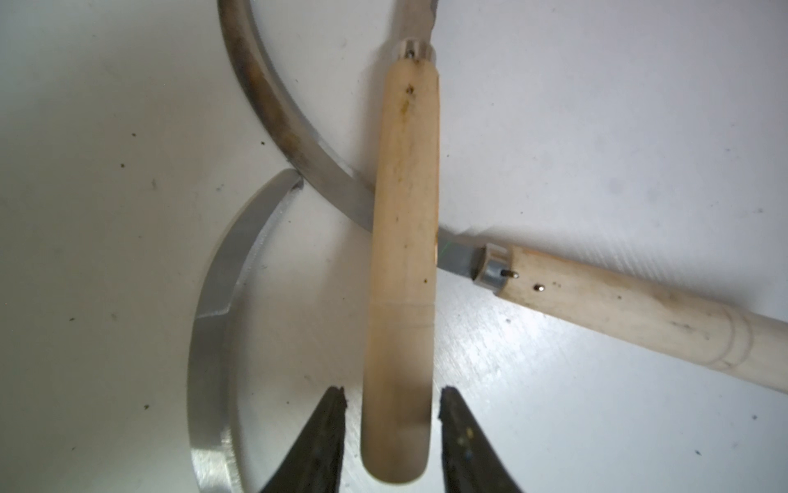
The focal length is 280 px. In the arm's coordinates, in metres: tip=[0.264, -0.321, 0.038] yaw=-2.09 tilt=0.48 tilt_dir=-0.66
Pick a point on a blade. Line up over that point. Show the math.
Blade: at (308, 151)
Where the gripper would land: (393, 401)
Error right in the image ≈ -0.033 m
Error up in the image ≈ 0.087 m
Image right, in the arm's axes = (cos(yaw), sin(yaw)) = (cos(-2.09), sin(-2.09)) = (-0.496, -0.868)
Image up, in the arm's axes = (-sin(yaw), cos(yaw)) = (0.868, -0.496)
Move = error right × image right + error up × image up = -0.033 × (-0.496, -0.868) + 0.087 × (0.868, -0.496) = (0.092, -0.015) m
New position = tip + move = (0.264, -0.321) + (0.092, -0.015) = (0.356, -0.336) m
Distance to move = √(0.092² + (-0.015)²) = 0.093 m
Lined up to begin with (within 0.02 m)? 0.093 ≥ 0.02, so no
